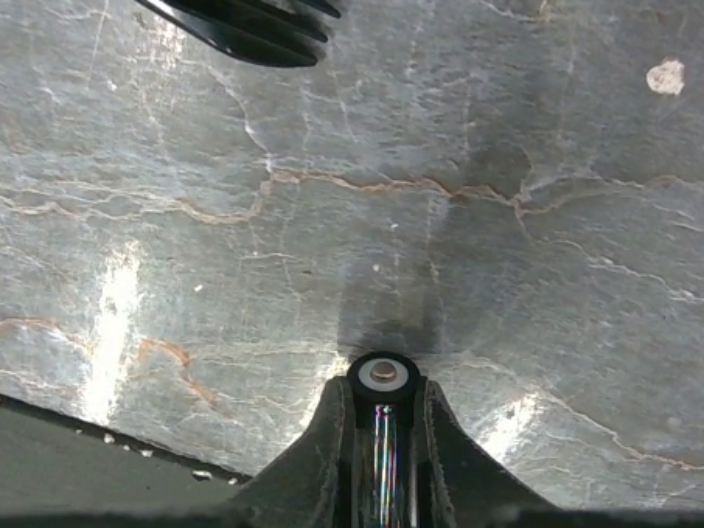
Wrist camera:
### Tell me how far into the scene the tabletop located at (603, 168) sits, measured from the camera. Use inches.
~4.8 inches.

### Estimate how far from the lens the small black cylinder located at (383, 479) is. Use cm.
~13.7 centimeters.

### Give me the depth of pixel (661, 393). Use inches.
~5.9 inches.

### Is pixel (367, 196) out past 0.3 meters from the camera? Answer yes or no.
No.

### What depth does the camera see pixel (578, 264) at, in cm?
~13.3 centimeters.

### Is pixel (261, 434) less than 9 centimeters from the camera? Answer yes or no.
No.

